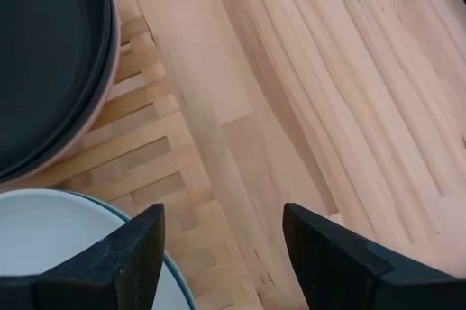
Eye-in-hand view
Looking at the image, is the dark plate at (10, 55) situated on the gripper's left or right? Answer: left
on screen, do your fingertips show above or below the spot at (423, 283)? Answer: above
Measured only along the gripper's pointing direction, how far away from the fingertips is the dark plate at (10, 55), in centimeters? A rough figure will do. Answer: 12 centimeters
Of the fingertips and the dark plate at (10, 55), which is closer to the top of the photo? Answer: the dark plate at (10, 55)
